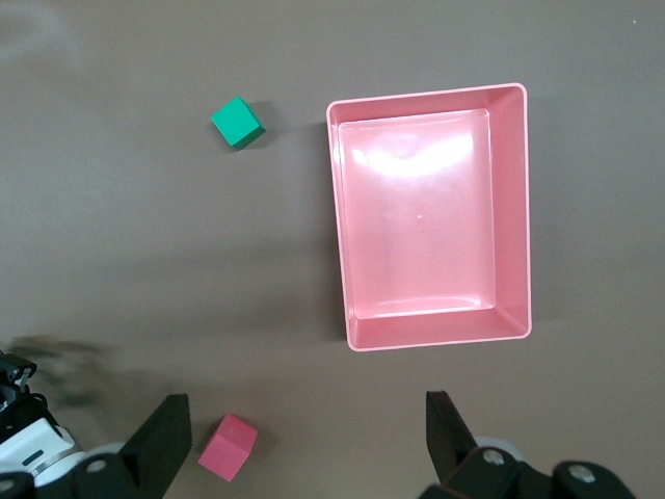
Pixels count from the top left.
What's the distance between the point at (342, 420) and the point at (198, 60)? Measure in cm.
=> 59.7
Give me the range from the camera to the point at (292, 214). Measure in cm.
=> 60.7
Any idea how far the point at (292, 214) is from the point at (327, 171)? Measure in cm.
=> 8.4
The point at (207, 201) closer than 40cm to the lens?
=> No
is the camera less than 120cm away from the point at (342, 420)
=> Yes
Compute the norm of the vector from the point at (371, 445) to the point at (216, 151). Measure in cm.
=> 53.2
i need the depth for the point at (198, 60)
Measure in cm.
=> 57.5
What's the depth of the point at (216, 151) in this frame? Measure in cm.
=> 59.6
